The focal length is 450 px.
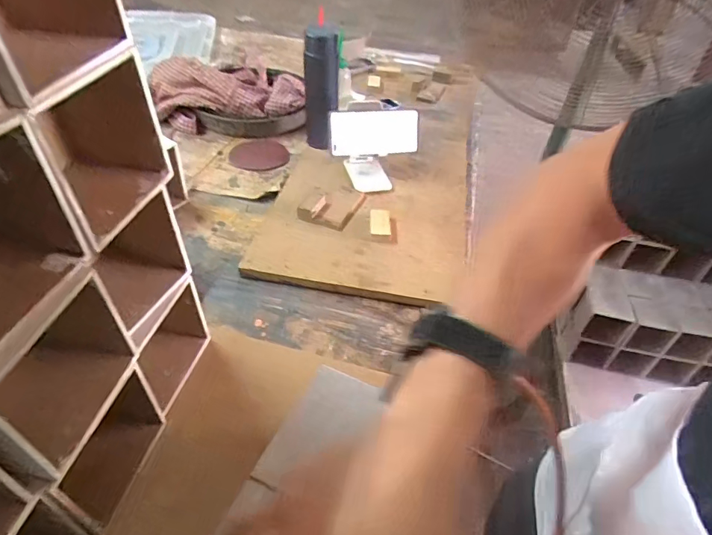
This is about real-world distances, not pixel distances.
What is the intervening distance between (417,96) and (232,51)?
588mm

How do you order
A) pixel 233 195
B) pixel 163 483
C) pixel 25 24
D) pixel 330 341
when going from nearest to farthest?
1. pixel 25 24
2. pixel 163 483
3. pixel 330 341
4. pixel 233 195

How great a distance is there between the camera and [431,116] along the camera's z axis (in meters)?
1.007

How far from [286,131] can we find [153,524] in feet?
2.438

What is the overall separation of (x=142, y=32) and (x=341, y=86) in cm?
78.6

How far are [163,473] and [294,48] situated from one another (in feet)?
3.960

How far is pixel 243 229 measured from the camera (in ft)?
2.401

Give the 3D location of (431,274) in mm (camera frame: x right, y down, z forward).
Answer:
(113, 11, 674)

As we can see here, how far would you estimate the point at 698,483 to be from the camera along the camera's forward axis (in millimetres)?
218

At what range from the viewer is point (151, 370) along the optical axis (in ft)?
1.670

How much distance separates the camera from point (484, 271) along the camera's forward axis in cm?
68.9

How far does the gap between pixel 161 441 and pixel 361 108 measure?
0.595 m

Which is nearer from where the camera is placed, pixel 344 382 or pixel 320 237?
pixel 344 382

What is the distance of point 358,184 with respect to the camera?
836 mm

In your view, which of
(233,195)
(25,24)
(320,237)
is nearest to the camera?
(25,24)

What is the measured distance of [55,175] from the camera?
28.3 centimetres

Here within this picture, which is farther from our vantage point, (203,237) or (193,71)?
(193,71)

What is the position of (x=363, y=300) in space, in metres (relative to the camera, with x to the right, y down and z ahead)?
(0.011, 0.045, 0.619)

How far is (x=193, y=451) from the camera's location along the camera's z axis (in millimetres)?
443

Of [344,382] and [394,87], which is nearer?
[344,382]

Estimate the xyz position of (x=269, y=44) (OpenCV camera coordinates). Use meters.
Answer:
(-0.273, -0.706, 1.415)

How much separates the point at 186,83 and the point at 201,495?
0.806 m

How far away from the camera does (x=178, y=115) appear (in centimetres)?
93.8
